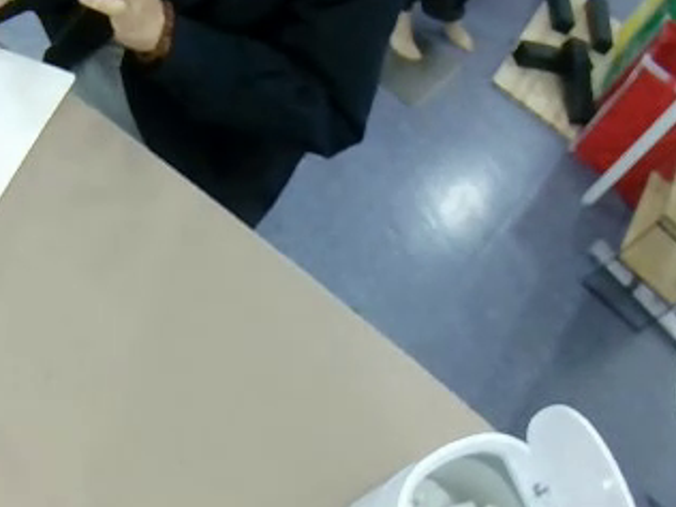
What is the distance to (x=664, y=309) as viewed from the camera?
2022 millimetres

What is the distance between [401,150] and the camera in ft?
6.640

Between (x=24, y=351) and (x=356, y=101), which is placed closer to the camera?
(x=24, y=351)

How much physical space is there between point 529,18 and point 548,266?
1.003 metres

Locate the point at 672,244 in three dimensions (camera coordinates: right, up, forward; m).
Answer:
(0.866, 0.046, 1.892)

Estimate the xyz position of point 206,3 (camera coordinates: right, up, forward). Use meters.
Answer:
(-0.126, 0.259, 0.764)

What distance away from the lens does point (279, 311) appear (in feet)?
2.201

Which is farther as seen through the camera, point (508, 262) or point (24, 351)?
point (508, 262)

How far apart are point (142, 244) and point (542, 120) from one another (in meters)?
1.853

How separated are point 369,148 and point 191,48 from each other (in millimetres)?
1273

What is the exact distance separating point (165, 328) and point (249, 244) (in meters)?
0.114

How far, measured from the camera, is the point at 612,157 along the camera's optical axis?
7.154 feet

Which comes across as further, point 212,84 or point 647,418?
point 647,418

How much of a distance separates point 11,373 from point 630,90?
1864 mm

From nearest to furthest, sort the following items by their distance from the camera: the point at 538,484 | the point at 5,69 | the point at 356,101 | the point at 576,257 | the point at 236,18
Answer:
the point at 538,484 < the point at 5,69 < the point at 236,18 < the point at 356,101 < the point at 576,257

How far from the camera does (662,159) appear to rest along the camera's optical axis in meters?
2.031

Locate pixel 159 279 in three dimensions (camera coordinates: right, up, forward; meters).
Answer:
(-0.151, -0.021, 0.648)

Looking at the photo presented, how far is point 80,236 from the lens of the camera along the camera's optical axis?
2.114ft

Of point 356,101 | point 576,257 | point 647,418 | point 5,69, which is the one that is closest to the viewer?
point 5,69

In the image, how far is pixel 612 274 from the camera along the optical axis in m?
2.052

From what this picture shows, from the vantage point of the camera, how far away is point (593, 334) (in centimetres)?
195.7

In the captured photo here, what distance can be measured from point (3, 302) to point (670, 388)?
1.831 m

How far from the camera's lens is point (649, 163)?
6.819ft
